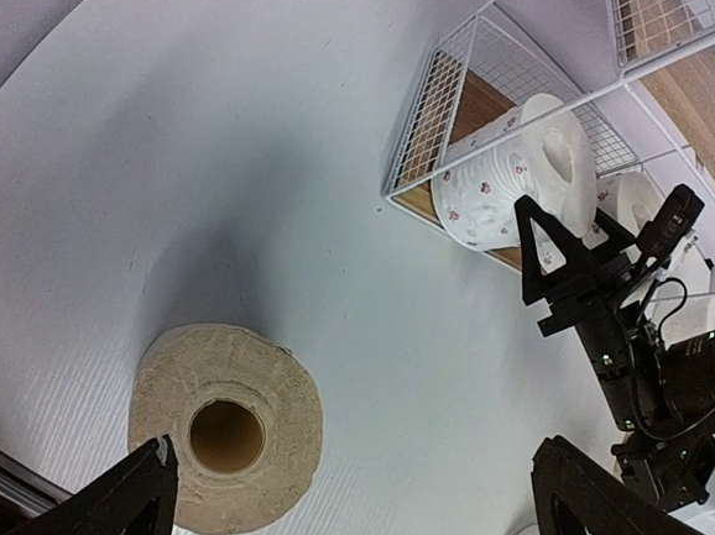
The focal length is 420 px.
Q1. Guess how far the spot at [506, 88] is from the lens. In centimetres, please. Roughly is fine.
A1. 46

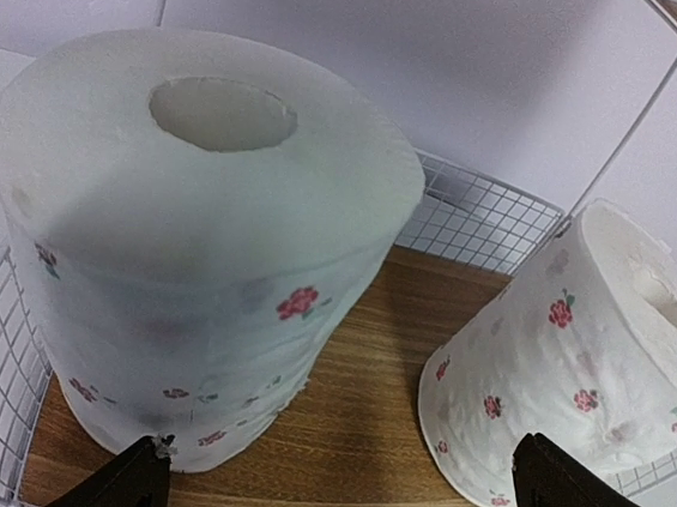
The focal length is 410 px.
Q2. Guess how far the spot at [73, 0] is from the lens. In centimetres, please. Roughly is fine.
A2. 30

